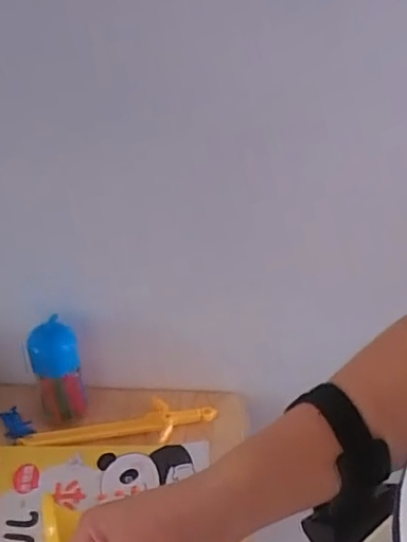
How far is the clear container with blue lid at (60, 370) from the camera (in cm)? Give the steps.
Edge pixels: (46, 320), (71, 423)
True span ≈ 11.4 cm
Span in the image = √((71 - 46)² + (423 - 320)²) = 106 px
Focal length ≈ 610 px
Distance from the camera = focal length · true span / span in the image = 610 · 11.4 / 106 = 65.6 cm
